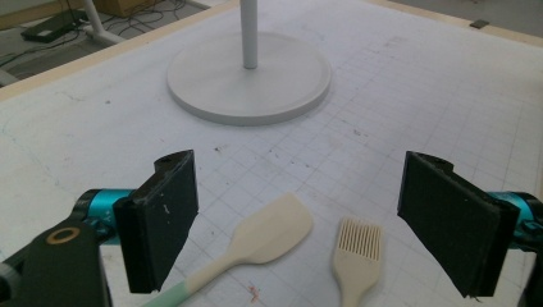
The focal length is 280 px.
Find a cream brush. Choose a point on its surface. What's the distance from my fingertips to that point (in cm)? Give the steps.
Where the fingertips would meet: pixel (295, 171), depth ≈ 11.4 cm
Cream brush: pixel (359, 246), depth ≈ 19.9 cm
Ahead = object depth - fingertip depth = 19.9 - 11.4 = 8.5 cm
Right of the fingertips ≈ 5.3 cm
Down from the fingertips ≈ 6.0 cm
Total distance = √(ahead² + right² + down²) = √(8.5² + 5.3² + 6.0²) = 11.7 cm
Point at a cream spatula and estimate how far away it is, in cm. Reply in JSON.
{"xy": [267, 236], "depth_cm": 20.9}
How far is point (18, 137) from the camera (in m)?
0.277
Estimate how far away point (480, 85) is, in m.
0.364
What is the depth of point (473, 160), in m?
0.270
